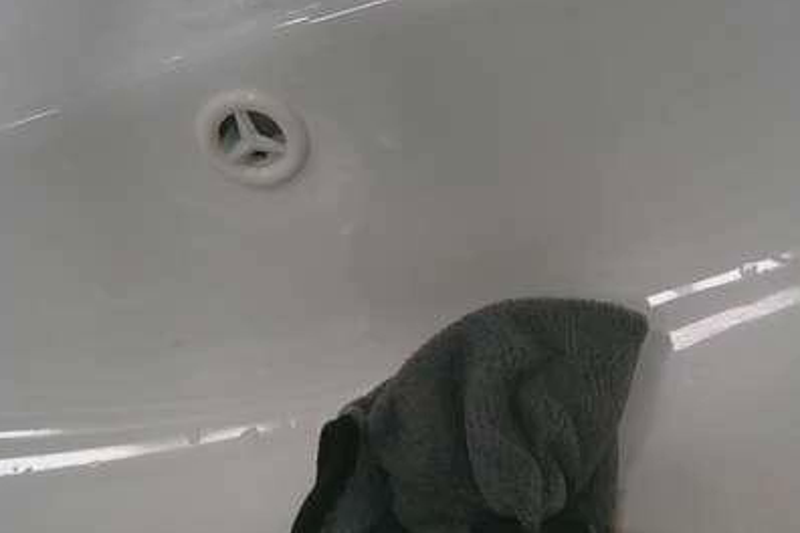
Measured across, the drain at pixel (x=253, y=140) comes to 27 millimeters.
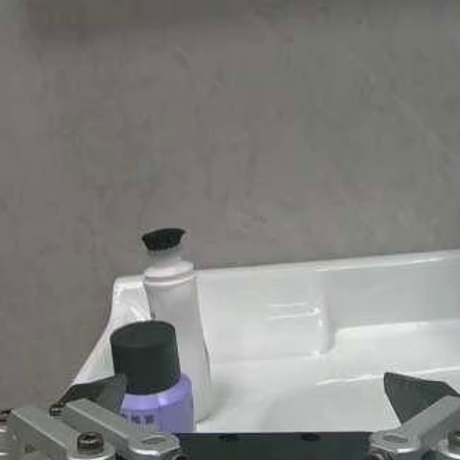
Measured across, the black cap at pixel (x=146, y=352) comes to 32 millimeters.
